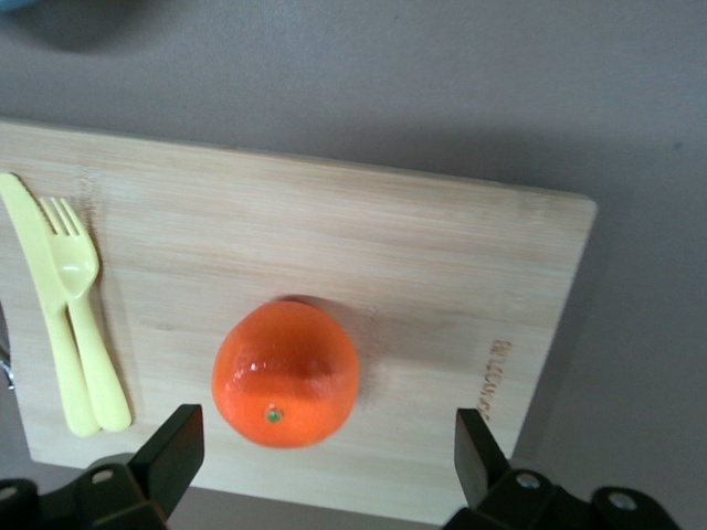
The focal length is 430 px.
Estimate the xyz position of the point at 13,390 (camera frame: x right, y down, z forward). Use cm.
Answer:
(-23.8, 8.4, 29.4)

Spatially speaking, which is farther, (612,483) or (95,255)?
(612,483)

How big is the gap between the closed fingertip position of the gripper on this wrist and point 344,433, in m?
0.120

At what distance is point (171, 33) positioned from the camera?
0.205 m

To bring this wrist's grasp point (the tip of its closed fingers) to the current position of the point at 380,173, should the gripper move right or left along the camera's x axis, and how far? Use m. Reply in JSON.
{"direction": "right", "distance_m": 0.022}

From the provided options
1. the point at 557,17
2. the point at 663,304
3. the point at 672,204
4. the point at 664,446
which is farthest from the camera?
the point at 664,446

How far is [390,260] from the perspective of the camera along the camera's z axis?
0.750 ft

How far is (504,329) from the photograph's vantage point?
0.785 feet

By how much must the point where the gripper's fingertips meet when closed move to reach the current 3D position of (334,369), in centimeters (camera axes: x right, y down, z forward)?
(-0.1, -1.5, 4.0)

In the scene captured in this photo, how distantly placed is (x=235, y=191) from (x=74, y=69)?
0.100 meters

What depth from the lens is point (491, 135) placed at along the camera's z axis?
21.3cm

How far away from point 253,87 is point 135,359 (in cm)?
17.9

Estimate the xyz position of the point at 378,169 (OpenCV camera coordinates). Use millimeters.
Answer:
(11, -51, 217)

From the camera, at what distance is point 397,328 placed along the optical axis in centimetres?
24.4

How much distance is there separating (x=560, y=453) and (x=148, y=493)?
0.265 m

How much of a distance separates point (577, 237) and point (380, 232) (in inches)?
3.94

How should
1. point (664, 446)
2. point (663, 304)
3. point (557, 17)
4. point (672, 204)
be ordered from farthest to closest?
point (664, 446) → point (663, 304) → point (672, 204) → point (557, 17)

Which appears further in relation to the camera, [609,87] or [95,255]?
[95,255]

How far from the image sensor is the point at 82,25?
206 mm

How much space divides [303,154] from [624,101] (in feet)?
0.520

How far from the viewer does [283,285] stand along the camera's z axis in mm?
239

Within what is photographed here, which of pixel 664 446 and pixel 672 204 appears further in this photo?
pixel 664 446

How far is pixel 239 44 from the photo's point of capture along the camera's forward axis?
0.672ft

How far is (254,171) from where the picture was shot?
21.7 cm

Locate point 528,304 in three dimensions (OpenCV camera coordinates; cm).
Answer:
(9.3, 1.9, 23.2)

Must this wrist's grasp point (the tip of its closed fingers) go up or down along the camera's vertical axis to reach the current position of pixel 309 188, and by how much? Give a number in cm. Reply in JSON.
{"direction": "up", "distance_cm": 10.4}

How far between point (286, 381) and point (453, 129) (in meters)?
0.147
